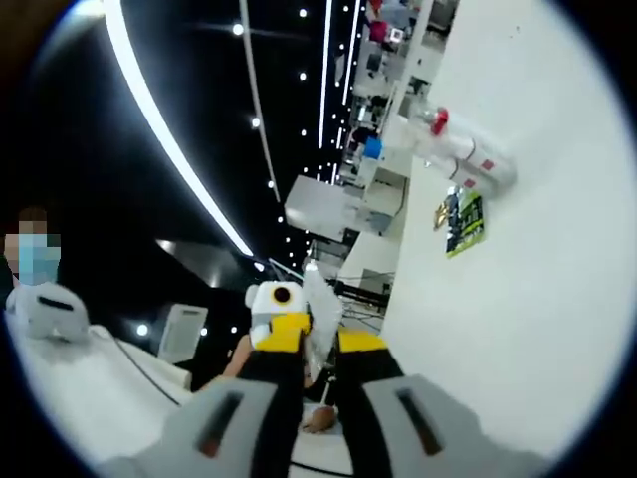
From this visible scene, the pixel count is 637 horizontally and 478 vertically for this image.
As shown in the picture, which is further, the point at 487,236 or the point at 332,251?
the point at 332,251

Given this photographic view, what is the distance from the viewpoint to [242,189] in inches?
136.25

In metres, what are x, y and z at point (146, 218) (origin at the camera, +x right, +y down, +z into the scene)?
(-2.003, -0.206, 1.790)

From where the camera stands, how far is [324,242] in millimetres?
5156

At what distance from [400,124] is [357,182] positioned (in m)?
3.74

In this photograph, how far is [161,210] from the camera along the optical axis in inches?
77.90

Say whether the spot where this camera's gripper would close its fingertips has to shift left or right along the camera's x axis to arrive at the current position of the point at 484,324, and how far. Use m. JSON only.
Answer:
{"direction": "right", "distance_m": 0.186}

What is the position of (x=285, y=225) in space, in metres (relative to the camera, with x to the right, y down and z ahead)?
(-0.896, -0.279, 5.314)

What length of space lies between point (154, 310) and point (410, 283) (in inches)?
116.21

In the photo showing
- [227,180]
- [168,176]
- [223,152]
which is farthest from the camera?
[227,180]

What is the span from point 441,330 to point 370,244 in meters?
1.91

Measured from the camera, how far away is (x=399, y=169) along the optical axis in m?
2.81

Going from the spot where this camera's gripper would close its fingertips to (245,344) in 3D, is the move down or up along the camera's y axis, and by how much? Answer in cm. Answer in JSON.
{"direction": "down", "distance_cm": 8.4}

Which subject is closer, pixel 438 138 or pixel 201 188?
pixel 438 138

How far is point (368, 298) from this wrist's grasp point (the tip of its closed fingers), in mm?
821

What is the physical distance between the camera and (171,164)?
1526 mm

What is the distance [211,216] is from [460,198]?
267.4 cm

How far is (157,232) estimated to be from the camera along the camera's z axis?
199.6cm

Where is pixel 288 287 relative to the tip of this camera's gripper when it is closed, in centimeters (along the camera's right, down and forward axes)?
(-5.3, 1.1, 13.6)

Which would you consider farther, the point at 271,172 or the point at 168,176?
the point at 271,172

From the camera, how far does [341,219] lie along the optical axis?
4.62m

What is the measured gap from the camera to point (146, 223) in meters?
1.80

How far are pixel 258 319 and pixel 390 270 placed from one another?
1995 mm

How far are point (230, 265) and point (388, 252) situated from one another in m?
1.73

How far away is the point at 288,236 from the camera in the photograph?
17.575 feet

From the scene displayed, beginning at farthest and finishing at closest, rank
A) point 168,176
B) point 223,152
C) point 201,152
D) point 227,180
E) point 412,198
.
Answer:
point 227,180 > point 223,152 > point 201,152 > point 168,176 > point 412,198

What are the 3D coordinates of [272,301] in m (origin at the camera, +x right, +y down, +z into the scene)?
(-0.059, 0.080, 0.246)
